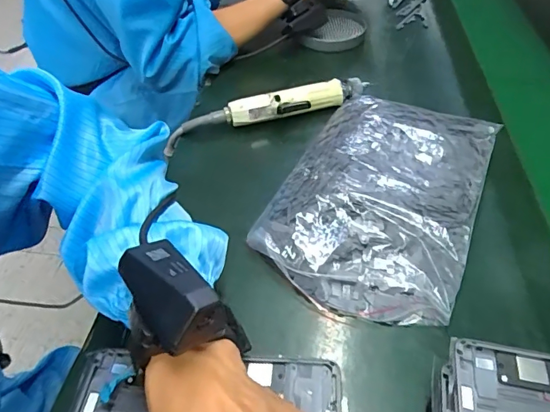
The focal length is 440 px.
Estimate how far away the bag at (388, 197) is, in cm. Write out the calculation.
Opposite edges: (393, 102), (340, 316)
Physical size across the view ≈ 22.2 cm
Size in pixels = √((393 − 340)² + (316 − 102)²) = 220 px
Depth = focal length × physical size / size in pixels = 440 × 22.2 / 220 = 44.4 cm
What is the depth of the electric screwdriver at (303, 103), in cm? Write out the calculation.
Opposite edges: (225, 116), (364, 87)
Physical size across the view ≈ 17.7 cm
Size in pixels = √((364 − 225)² + (116 − 87)²) = 142 px
Depth = focal length × physical size / size in pixels = 440 × 17.7 / 142 = 54.8 cm
